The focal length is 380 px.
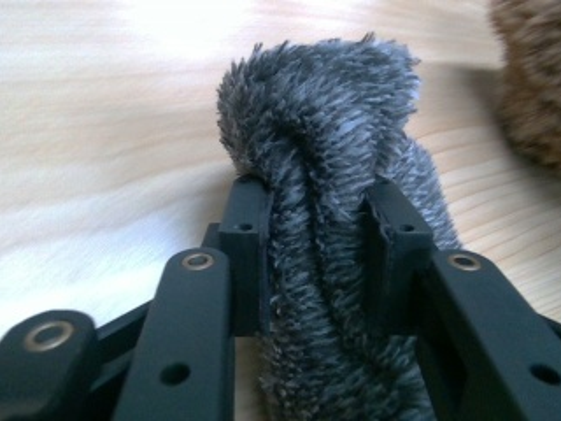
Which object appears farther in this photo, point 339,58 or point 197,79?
point 197,79

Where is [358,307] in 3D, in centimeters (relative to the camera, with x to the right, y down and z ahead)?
(1.9, 2.4, 9.2)

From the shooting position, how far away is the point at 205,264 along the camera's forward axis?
7.6cm

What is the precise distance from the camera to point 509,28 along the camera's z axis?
18.8 cm

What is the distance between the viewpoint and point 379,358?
0.292 feet

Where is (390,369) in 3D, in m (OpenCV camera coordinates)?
(0.026, 0.037, 0.088)

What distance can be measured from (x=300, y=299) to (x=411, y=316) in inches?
1.04

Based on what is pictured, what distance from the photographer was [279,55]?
9.7 cm

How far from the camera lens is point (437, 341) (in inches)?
2.93

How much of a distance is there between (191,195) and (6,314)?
2.63 inches

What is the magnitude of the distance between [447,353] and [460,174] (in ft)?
0.459

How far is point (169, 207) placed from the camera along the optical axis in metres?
0.138

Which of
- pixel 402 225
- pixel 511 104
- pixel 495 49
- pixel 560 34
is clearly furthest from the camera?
pixel 495 49

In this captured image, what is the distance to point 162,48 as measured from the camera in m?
0.170

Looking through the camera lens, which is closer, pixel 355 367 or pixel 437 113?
pixel 355 367

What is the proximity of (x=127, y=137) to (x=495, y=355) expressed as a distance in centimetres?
13.7

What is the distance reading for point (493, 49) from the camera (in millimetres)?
256

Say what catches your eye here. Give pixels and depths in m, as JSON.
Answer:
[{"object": "grey cloth", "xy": [326, 113], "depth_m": 0.093}]
